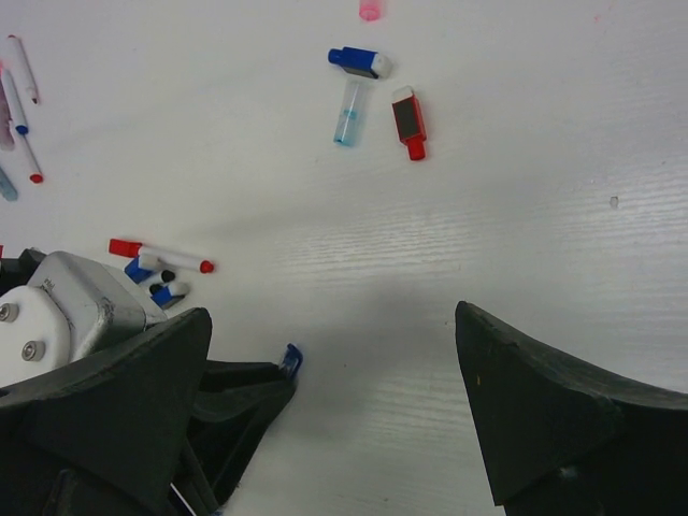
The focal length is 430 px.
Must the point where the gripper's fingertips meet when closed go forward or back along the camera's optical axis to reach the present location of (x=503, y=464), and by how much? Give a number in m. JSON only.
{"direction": "back", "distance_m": 0.045}

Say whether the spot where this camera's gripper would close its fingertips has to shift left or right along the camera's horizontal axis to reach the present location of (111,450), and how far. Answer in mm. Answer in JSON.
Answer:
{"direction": "left", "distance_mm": 44}

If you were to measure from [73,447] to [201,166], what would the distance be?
26.8cm

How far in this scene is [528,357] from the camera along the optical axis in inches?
3.68

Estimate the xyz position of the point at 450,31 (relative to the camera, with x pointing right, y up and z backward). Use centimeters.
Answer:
(5.9, 12.8, -23.5)

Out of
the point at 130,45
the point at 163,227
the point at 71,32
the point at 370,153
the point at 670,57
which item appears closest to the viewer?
the point at 670,57

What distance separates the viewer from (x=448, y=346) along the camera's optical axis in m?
0.232

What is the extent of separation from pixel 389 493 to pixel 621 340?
0.493 ft

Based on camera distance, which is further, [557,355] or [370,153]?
[370,153]

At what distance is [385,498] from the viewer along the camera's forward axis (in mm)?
245

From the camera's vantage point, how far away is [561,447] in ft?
0.247

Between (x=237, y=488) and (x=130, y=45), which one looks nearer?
(x=237, y=488)

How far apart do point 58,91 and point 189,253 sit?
23.6cm

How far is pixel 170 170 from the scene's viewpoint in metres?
0.331

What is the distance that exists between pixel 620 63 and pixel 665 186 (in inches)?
2.45

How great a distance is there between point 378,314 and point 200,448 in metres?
0.118

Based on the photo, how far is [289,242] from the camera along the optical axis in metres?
0.279

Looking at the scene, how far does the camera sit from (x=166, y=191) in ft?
1.090

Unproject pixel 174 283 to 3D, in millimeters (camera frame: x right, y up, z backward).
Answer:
(-127, -17, -313)

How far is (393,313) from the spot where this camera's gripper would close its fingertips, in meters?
0.103

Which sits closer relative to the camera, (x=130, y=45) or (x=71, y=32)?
(x=130, y=45)

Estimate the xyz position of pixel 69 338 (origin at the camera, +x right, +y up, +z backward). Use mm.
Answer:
(-73, -20, -111)

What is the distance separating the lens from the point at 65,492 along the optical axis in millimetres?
74

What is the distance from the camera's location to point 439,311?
235 mm

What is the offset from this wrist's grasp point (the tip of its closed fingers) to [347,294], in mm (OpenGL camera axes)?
(6, -1, -111)

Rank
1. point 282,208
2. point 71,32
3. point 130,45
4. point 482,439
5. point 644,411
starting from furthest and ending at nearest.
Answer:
point 71,32, point 130,45, point 282,208, point 482,439, point 644,411

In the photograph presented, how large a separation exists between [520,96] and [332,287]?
0.149m
